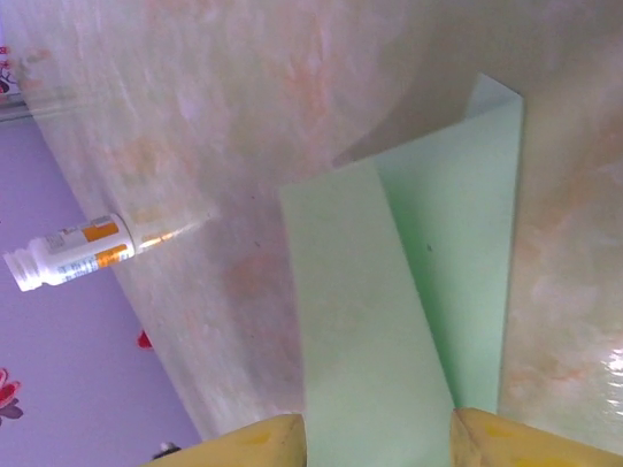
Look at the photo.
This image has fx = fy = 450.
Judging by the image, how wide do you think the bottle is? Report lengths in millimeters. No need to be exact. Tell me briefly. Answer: Just about 50 mm.
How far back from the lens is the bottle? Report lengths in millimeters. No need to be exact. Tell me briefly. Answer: Maybe 435 mm.
